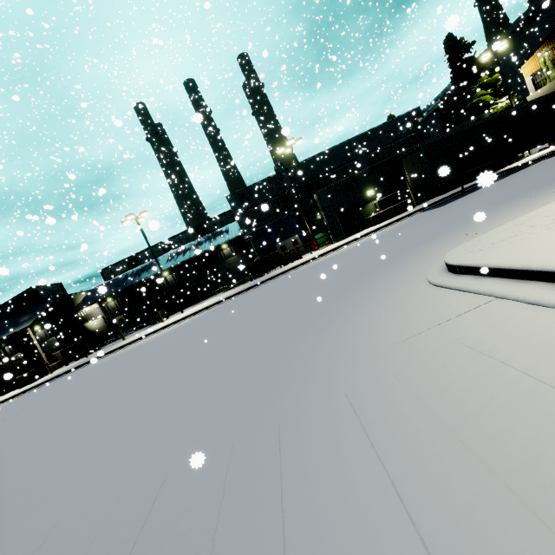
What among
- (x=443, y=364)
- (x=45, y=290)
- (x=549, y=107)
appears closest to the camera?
(x=443, y=364)

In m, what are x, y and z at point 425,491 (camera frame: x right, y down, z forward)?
(0.94, 1.36, 1.76)

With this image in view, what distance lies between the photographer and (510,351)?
2615 mm

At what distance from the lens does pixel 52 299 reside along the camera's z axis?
3472cm

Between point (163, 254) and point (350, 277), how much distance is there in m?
40.1

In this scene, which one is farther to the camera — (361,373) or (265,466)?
(361,373)

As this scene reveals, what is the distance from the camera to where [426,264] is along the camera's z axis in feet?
22.1

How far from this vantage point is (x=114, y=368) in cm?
1322

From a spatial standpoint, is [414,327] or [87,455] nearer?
[414,327]

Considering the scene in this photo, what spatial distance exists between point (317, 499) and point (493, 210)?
36.0 feet

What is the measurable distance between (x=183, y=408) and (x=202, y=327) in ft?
29.3

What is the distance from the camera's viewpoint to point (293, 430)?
2908 millimetres

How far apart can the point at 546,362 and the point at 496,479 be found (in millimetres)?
1255

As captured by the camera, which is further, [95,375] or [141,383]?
[95,375]

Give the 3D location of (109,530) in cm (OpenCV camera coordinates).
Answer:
(-164, 247, 271)

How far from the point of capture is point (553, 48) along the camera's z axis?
71.2 ft

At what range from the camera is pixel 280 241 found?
33562 mm

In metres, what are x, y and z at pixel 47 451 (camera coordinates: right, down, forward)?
(-4.86, 3.67, 5.86)

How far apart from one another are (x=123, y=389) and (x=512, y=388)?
29.9ft

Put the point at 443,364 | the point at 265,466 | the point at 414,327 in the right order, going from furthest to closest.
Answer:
the point at 414,327 > the point at 443,364 > the point at 265,466

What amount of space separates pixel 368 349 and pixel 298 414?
139cm

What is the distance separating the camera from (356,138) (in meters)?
32.5

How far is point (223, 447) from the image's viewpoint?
10.5ft
